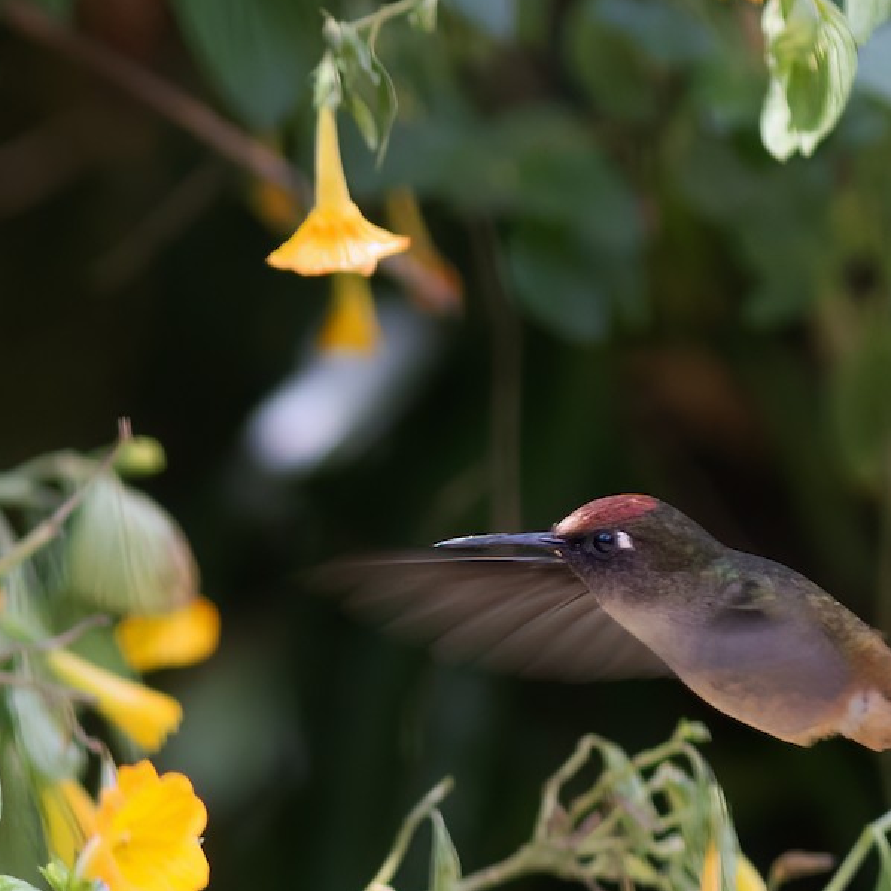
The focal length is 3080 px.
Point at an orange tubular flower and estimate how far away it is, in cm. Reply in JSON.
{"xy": [334, 219], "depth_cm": 37.8}
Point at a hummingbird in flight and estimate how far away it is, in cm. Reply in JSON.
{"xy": [674, 628], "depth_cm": 36.8}
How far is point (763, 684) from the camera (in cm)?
37.3
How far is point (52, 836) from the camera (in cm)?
43.6
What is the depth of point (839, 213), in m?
0.644
